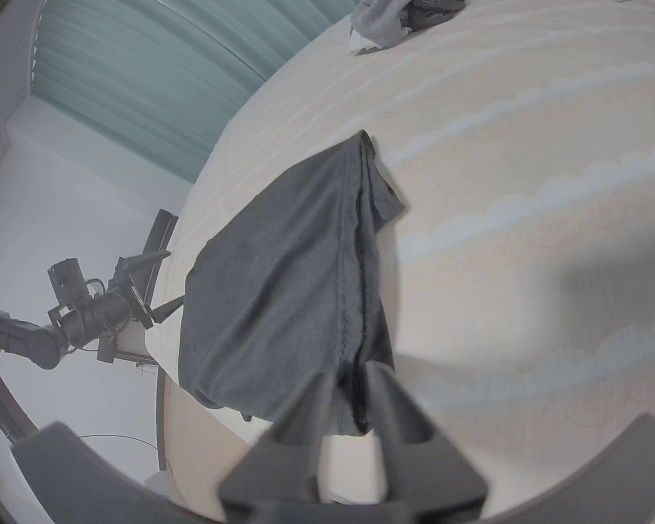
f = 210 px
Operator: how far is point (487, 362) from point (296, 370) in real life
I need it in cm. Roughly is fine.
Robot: 12 cm
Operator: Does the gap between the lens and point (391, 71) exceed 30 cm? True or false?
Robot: false
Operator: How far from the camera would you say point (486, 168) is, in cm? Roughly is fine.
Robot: 9 cm
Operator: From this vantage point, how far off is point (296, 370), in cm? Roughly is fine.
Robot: 14 cm
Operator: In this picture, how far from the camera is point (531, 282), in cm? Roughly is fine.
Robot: 7 cm
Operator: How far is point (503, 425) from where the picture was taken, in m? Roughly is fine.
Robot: 0.06 m
